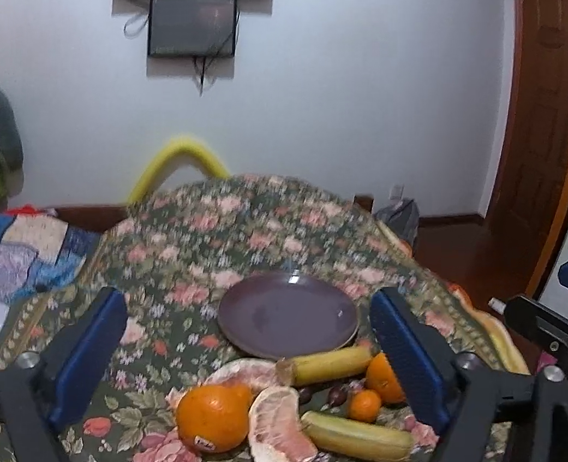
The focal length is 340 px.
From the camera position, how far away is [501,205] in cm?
206.2

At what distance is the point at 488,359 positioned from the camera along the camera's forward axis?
406 mm

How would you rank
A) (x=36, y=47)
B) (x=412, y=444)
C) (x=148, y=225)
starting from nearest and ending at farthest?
(x=412, y=444) → (x=148, y=225) → (x=36, y=47)

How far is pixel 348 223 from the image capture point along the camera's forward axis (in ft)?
2.62

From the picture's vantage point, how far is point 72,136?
4.428ft

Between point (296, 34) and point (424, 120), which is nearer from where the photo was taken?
point (296, 34)

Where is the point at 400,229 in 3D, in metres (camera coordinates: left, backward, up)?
(-0.599, -1.659, 0.002)

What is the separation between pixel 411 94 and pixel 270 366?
1815mm

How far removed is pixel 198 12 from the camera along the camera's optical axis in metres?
1.20

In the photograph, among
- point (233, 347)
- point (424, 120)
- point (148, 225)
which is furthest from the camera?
point (424, 120)

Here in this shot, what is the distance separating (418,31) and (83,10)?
70.03 inches

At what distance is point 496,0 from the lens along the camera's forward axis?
1.57m

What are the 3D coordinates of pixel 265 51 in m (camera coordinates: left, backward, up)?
(0.074, -1.433, 0.847)

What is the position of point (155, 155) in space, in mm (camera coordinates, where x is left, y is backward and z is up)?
(621, -1519, 363)

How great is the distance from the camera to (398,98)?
1718mm

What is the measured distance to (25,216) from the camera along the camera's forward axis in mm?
860

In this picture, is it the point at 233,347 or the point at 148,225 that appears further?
the point at 148,225

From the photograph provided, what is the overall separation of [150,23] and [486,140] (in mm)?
2231

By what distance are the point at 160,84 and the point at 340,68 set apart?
0.91 m

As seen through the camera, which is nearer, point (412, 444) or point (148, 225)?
point (412, 444)

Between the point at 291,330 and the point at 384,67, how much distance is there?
1641mm

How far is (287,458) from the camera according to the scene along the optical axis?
23.9 cm

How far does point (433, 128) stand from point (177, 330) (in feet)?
6.43
